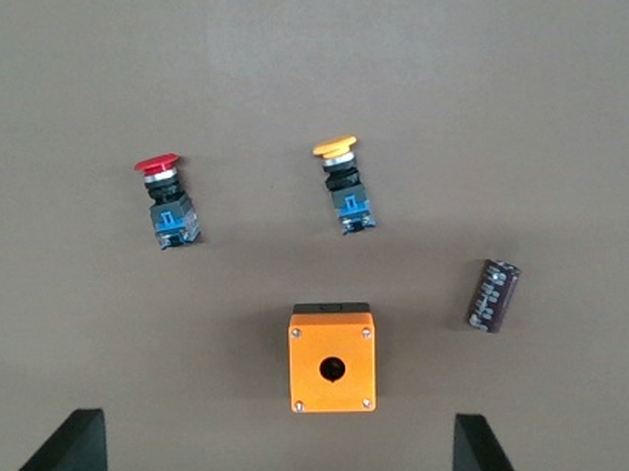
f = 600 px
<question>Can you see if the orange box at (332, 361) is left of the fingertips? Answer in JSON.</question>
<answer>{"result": false}</answer>
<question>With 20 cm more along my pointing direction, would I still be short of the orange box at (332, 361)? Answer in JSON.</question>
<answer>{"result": true}</answer>
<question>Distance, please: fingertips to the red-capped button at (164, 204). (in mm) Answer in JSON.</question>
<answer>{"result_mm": 373}</answer>
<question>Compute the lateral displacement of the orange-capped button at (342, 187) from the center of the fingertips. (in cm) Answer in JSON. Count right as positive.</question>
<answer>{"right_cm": 3.0}</answer>
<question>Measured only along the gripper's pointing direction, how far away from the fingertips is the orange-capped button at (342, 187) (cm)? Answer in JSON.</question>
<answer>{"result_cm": 35.5}</answer>
